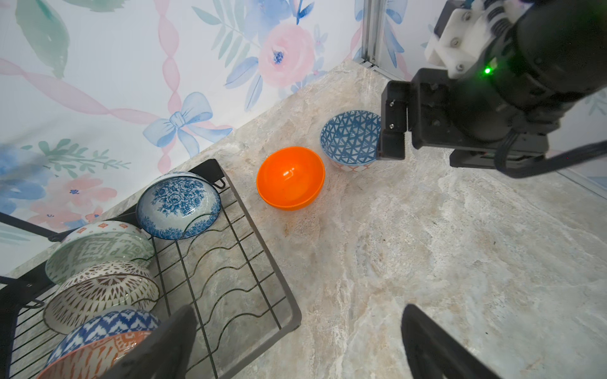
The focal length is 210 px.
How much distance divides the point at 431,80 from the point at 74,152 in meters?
0.559

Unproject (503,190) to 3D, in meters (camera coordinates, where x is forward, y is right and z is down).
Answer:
(0.322, 0.311, -0.007)

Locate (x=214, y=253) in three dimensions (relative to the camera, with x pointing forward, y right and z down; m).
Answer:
(0.361, -0.143, 0.093)

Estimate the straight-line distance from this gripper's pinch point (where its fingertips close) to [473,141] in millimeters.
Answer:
181

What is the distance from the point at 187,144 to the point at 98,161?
0.160 metres

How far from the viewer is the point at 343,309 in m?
0.286

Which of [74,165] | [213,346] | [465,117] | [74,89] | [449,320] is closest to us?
[465,117]

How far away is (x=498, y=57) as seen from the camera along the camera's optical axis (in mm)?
131

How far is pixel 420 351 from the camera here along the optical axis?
3.14 inches

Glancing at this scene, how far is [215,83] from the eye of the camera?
442 millimetres

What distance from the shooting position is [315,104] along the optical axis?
19.78 inches

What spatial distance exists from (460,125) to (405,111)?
47mm

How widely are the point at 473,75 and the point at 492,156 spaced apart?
2.59 inches

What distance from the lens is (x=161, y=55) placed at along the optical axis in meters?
0.368

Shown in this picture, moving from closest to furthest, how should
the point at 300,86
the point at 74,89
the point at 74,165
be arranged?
1. the point at 74,89
2. the point at 74,165
3. the point at 300,86

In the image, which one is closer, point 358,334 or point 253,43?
point 358,334

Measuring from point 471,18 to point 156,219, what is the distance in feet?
1.490

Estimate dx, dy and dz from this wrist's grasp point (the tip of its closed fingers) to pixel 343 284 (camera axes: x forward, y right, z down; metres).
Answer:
(0.207, 0.064, 0.068)

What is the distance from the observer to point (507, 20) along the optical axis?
0.542 feet

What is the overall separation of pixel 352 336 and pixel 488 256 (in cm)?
20.7

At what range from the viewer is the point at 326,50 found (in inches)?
20.82

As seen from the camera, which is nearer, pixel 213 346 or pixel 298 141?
pixel 213 346

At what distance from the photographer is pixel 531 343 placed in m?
0.235

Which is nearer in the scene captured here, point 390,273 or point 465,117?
point 465,117

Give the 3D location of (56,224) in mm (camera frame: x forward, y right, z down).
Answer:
(439, -503, 55)

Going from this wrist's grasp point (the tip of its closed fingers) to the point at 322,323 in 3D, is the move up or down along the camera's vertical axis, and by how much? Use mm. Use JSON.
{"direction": "down", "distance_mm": 109}

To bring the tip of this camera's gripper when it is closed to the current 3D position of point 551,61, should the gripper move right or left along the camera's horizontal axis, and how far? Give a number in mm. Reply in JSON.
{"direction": "right", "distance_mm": 131}
